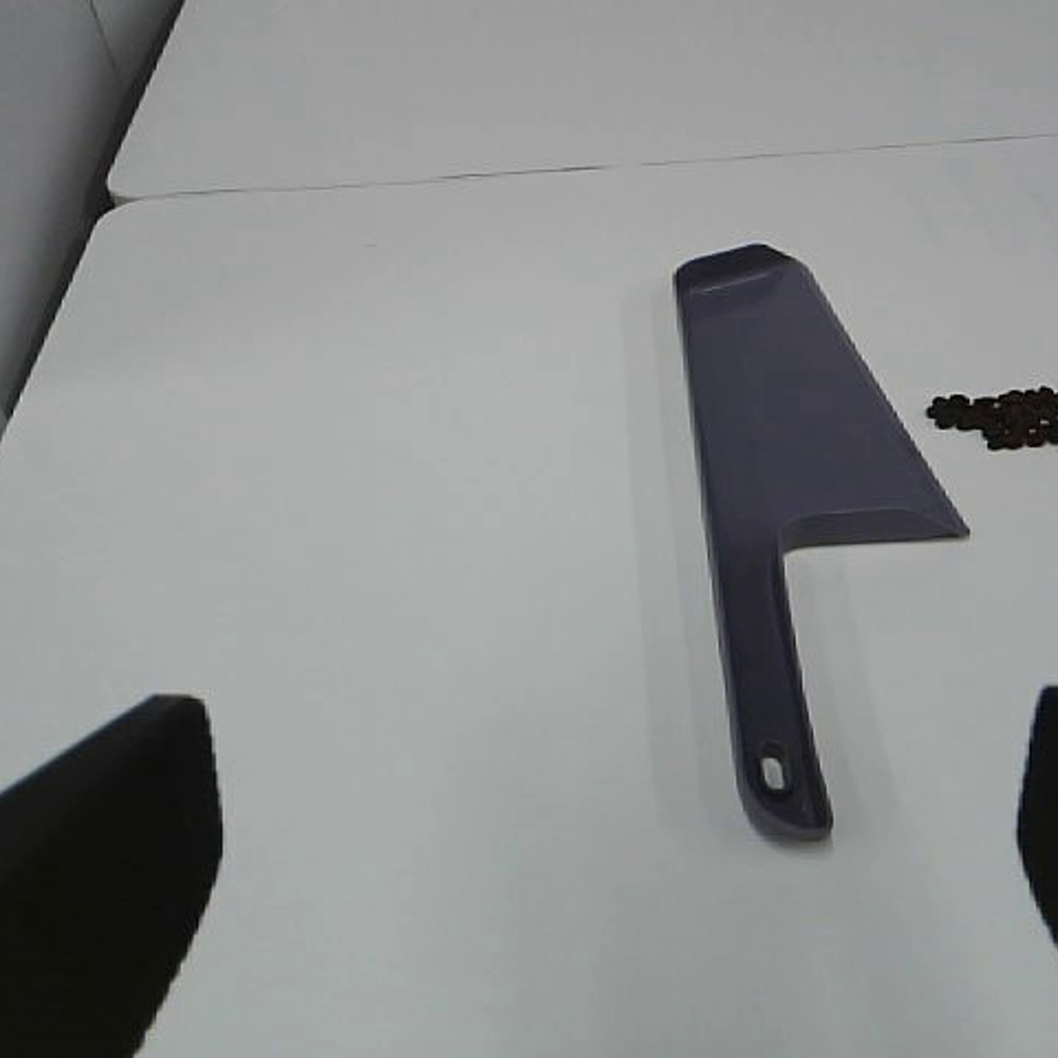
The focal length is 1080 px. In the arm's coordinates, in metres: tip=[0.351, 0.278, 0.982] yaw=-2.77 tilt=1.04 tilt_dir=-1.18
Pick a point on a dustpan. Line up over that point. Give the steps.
Dustpan: at (790, 441)
Going straight down, the gripper lands: below the image
Gap right in the image ≈ 0.082 m
Gap up in the image ≈ 0.293 m
Image right, in the arm's axes = (cos(yaw), sin(yaw)) = (cos(-2.77), sin(-2.77)) = (-0.932, -0.363)
Image up, in the arm's axes = (-sin(yaw), cos(yaw)) = (0.363, -0.932)
Move = gap right × image right + gap up × image up = 0.082 × (-0.932, -0.363) + 0.293 × (0.363, -0.932) = (0.030, -0.303) m
Goal = tip + move = (0.351, 0.278) + (0.030, -0.303) = (0.381, -0.025) m
Length of the move = √(0.030² + (-0.303)²) = 0.304 m
Lined up to begin with (within 0.02 m)? 0.304 ≥ 0.02, so no
